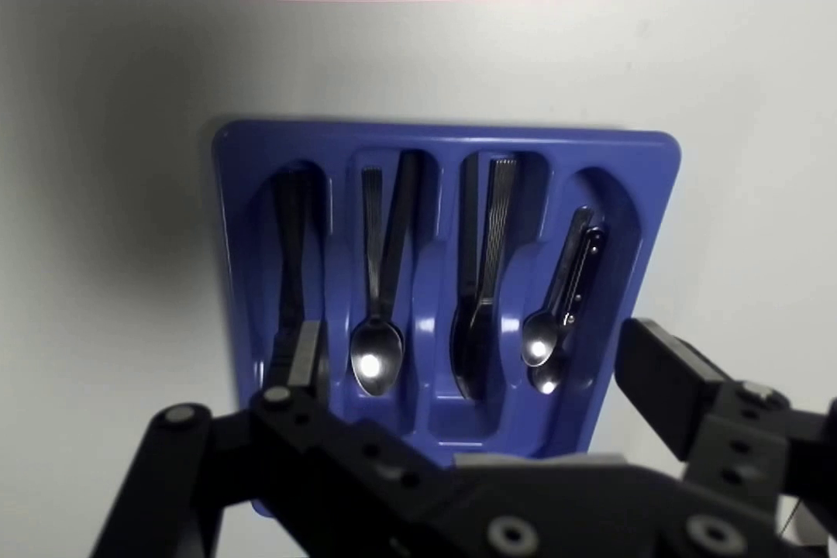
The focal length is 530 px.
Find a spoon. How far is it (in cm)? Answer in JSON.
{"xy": [539, 330], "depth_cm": 39.7}
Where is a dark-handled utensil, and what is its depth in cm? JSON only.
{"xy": [470, 332], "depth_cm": 40.3}
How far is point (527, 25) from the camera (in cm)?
32.2
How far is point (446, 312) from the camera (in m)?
0.41
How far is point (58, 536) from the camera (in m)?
0.55
